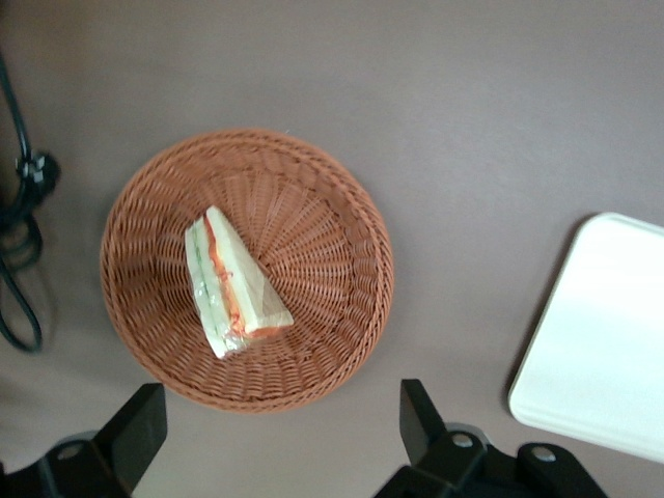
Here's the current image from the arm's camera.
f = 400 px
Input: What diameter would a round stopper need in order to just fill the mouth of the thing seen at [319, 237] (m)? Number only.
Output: 0.273
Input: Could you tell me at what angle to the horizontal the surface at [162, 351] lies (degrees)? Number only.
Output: 57
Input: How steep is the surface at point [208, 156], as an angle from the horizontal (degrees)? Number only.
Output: 61
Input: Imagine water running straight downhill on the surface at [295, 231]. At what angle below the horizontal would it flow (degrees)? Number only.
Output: 2
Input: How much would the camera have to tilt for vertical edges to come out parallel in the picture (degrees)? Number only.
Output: 79
